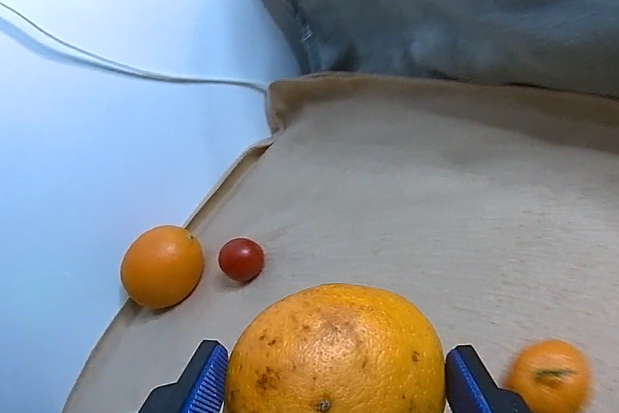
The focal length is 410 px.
**Jaw opening for the cherry tomato (metres)? Number only.**
0.034

**How far does the camera sit from the mandarin (metres)? Number only.**
0.135

**The tan blanket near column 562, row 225 and the big orange: which one is nearer to the camera?**
big orange

**Could you tell me how far apart the mandarin near column 550, row 381 and the tan blanket really are (metres)? Number only.**
0.094

**For this image, determine the depth of the cherry tomato. Report lengths in metres. Number only.**
0.286

